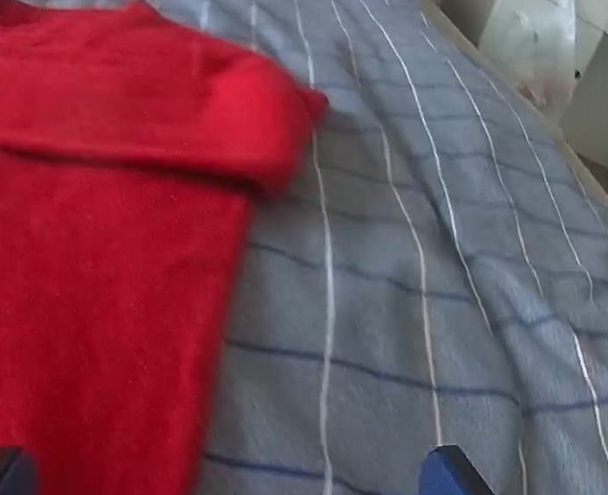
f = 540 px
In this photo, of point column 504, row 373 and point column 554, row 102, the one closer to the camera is point column 504, row 373.
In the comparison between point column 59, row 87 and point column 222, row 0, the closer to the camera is point column 59, row 87.
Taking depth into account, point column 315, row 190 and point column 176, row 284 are 11.9 cm apart.
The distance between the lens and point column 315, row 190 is 29.0 cm.
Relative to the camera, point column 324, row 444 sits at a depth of 17.1 cm.
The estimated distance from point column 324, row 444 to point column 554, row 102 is 174.2 cm.
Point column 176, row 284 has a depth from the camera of 19.3 cm.
